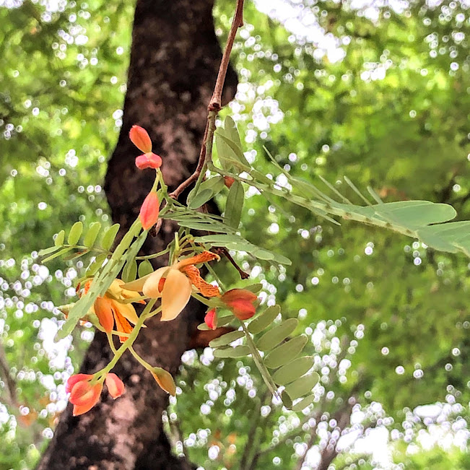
**Question:** i need the depth for the flower petal at (175, 294)
I need it in cm. Number only.
**Answer:** 19.8

**Question:** what depth is the reddish bud tip at (149, 211) at
I need it in cm. Number only.
**Answer:** 19.6

**Question:** Who's farther from the camera here, the spot at (276, 386) or the tamarind flower at (176, 284)?
**Answer:** spot at (276, 386)

**Question:** depth of the spot at (289, 334)
I need it in cm. Number only.
**Answer:** 24.8

**Question:** camera to the spot at (257, 333) distance pls
I need it in cm. Number only.
**Answer:** 25.4

**Question:** Check: the spot at (212, 184) nearer than 10 centimeters to camera?
**Answer:** No.

